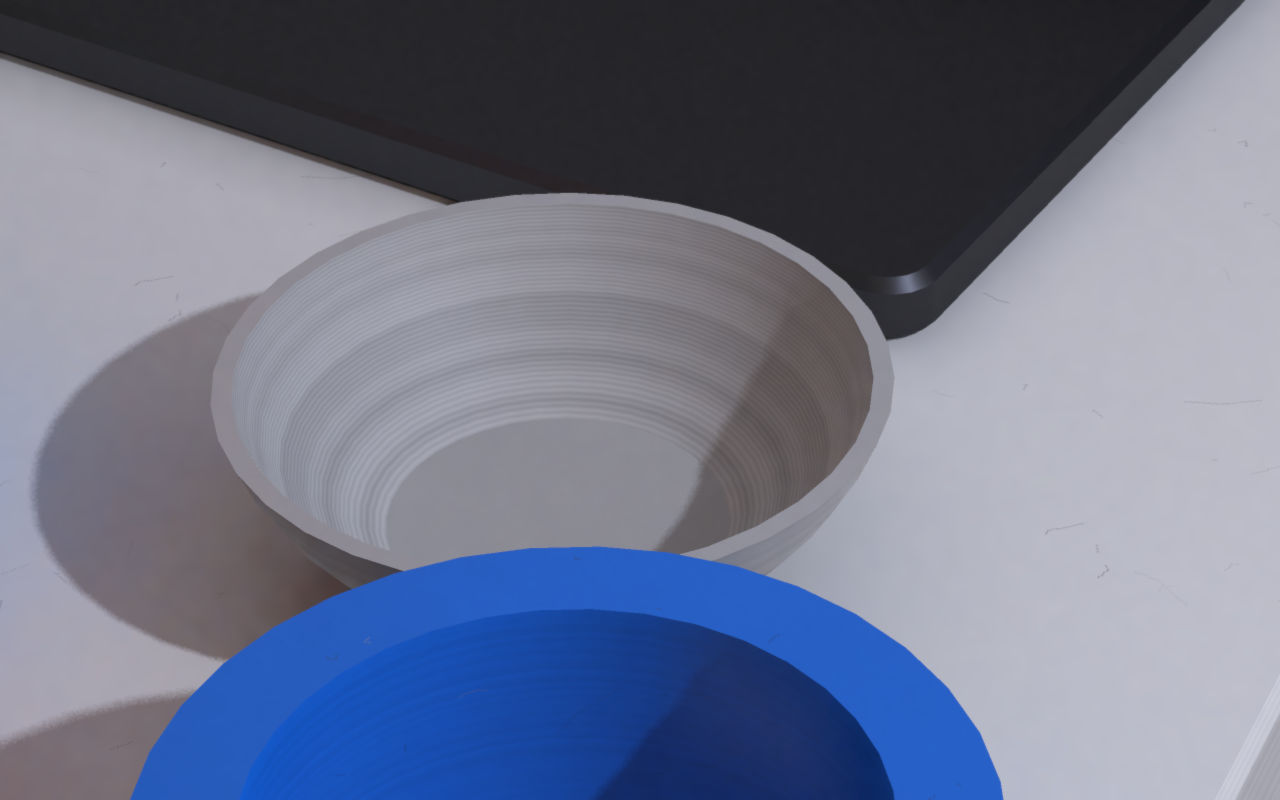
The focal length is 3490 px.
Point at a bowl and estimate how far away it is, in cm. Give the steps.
Pixel: (552, 387)
Edge pixels: (211, 398), (894, 377)
Span in the image = √((894 − 211)² + (398 − 377)²) = 683 px
Physical span ≈ 9.8 cm
Distance from the camera = focal length × physical span / span in the image = 3490 × 9.8 / 683 = 50.1 cm
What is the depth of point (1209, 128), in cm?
61.3
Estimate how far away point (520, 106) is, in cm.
60.0
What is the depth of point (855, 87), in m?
0.603
